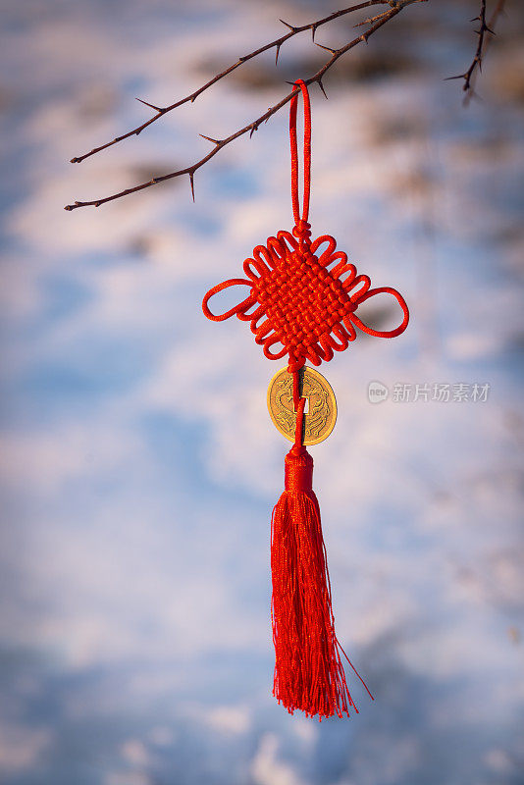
Before I do anything, I need to know how wide the gold coin at pixel (313, 407) is.
Just about 2.5 centimeters.
Checking: how far is the red tassel at pixel (303, 601) from my camera right now?
The red tassel at pixel (303, 601) sits about 38.5 centimeters away.
How far is the gold coin at pixel (313, 407) away from the chinese knot ornament at pixel (300, 330)?
Somewhere around 2.6 centimeters.
